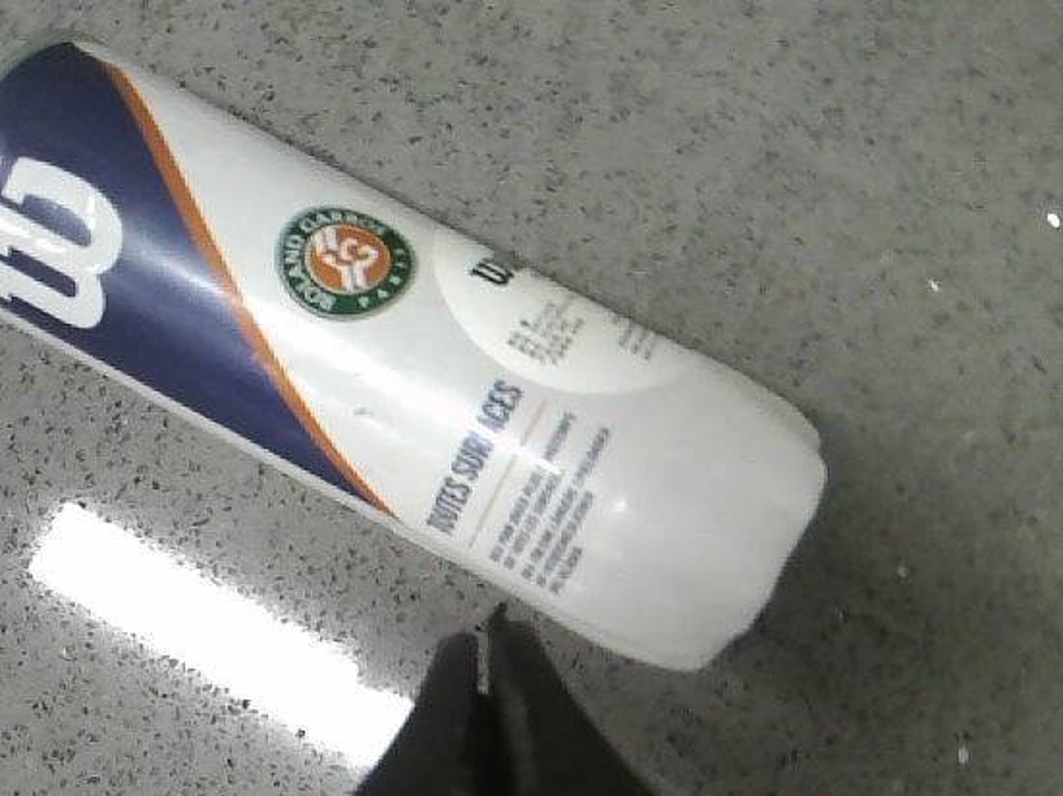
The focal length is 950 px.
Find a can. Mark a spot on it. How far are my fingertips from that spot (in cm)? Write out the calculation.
Where the fingertips would meet: at (496, 700), depth ≈ 11.7 cm
Can: at (545, 442), depth ≈ 19.8 cm
Forward = object depth - fingertip depth = 19.8 - 11.7 = 8.1 cm
Right of the fingertips ≈ 1.2 cm
Down from the fingertips ≈ -3.2 cm
Straight-line distance = √(forward² + right² + down²) = √(8.1² + 1.2² + (-3.2)²) = 8.8 cm
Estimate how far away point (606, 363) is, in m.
0.204
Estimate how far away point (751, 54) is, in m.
0.283
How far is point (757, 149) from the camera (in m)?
0.279
